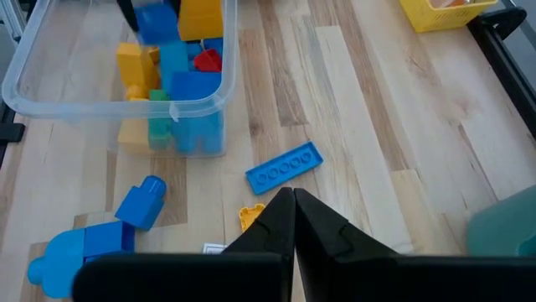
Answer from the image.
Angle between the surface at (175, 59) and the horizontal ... 5°
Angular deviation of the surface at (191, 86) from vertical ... 73°
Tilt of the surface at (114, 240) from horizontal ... 2°
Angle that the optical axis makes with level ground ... 66°
